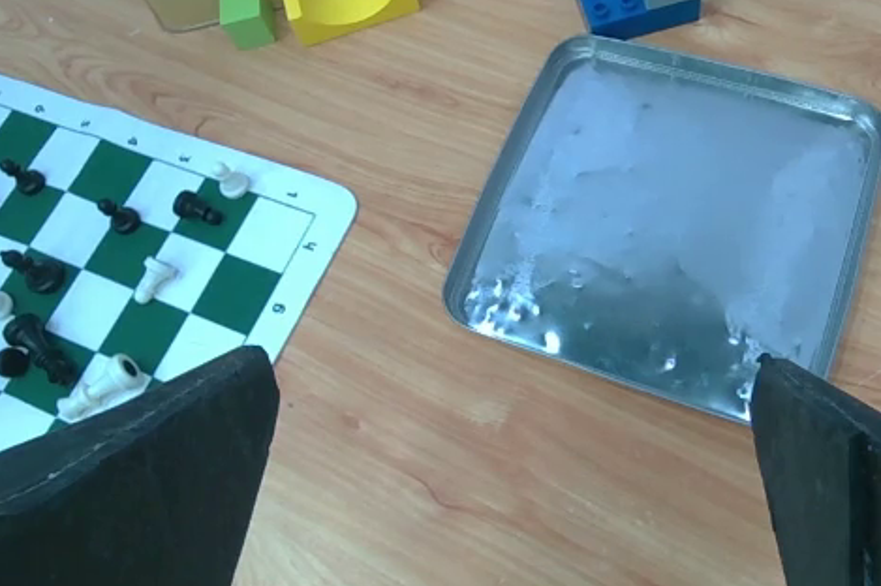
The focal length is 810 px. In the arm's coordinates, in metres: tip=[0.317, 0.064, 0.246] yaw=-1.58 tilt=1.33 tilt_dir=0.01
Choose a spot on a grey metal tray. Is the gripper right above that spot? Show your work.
Grey metal tray: pixel (658, 262)
Spot straight below the gripper: (577, 537)
Error right in the picture ≈ 0.043 m
Error up in the picture ≈ 0.130 m
Picture right, in the arm's axes = (cos(yaw), sin(yaw)) = (cos(-1.58), sin(-1.58)) = (-0.009, -1.000)
Picture up, in the arm's axes = (-sin(yaw), cos(yaw)) = (1.000, -0.009)
Move = error right × picture right + error up × picture up = 0.043 × (-0.009, -1.000) + 0.130 × (1.000, -0.009) = (0.130, -0.044) m
New position = tip + move = (0.317, 0.064) + (0.130, -0.044) = (0.447, 0.020) m
Length of the move = √(0.130² + (-0.044)²) = 0.137 m
Lined up (within 0.02 m)? 0.137 ≥ 0.02, so no
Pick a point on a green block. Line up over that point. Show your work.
Green block: pixel (243, 8)
Spot straight below the gripper: (577, 537)
Error right in the picture ≈ -0.190 m
Error up in the picture ≈ 0.296 m
Picture right, in the arm's axes = (cos(yaw), sin(yaw)) = (cos(-1.58), sin(-1.58)) = (-0.009, -1.000)
Picture up, in the arm's axes = (-sin(yaw), cos(yaw)) = (1.000, -0.009)
Move = error right × picture right + error up × picture up = -0.190 × (-0.009, -1.000) + 0.296 × (1.000, -0.009) = (0.298, 0.187) m
New position = tip + move = (0.317, 0.064) + (0.298, 0.187) = (0.615, 0.251) m
Length of the move = √(0.298² + 0.187²) = 0.352 m
Lined up to begin with (within 0.02 m)? 0.352 ≥ 0.02, so no
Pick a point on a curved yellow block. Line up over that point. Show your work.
Curved yellow block: pixel (325, 17)
Spot straight below the gripper: (577, 537)
Error right in the picture ≈ -0.143 m
Error up in the picture ≈ 0.295 m
Picture right, in the arm's axes = (cos(yaw), sin(yaw)) = (cos(-1.58), sin(-1.58)) = (-0.009, -1.000)
Picture up, in the arm's axes = (-sin(yaw), cos(yaw)) = (1.000, -0.009)
Move = error right × picture right + error up × picture up = -0.143 × (-0.009, -1.000) + 0.295 × (1.000, -0.009) = (0.296, 0.140) m
New position = tip + move = (0.317, 0.064) + (0.296, 0.140) = (0.613, 0.204) m
Length of the move = √(0.296² + 0.140²) = 0.327 m
Lined up to begin with (within 0.02 m)? 0.327 ≥ 0.02, so no
